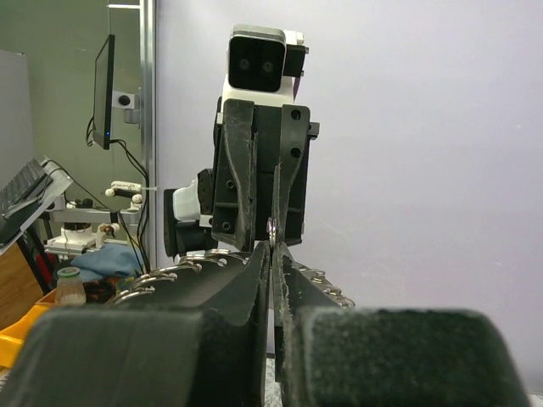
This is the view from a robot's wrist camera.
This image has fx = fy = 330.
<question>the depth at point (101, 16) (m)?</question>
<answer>Approximately 2.261 m.</answer>
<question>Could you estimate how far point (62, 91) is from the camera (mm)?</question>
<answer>Approximately 2376 mm.</answer>
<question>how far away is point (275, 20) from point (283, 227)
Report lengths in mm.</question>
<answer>Approximately 668 mm.</answer>
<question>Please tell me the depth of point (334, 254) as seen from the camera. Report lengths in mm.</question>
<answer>Approximately 799 mm.</answer>
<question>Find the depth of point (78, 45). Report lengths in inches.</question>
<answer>Approximately 90.8 in.</answer>
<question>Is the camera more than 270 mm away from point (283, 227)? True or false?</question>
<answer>False.</answer>
